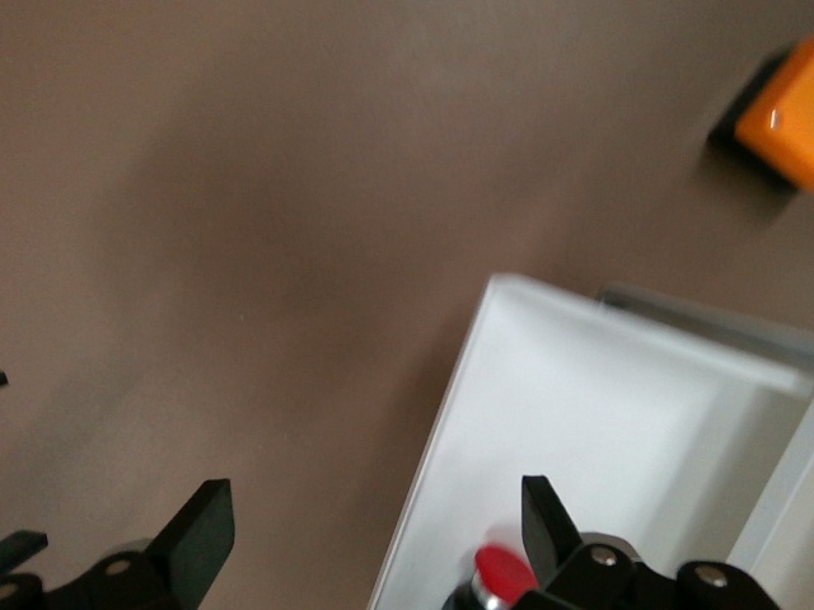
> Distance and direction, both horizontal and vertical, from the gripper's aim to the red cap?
Right by 6.1 cm, then down by 8.8 cm.
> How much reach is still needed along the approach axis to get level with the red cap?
7.6 cm.
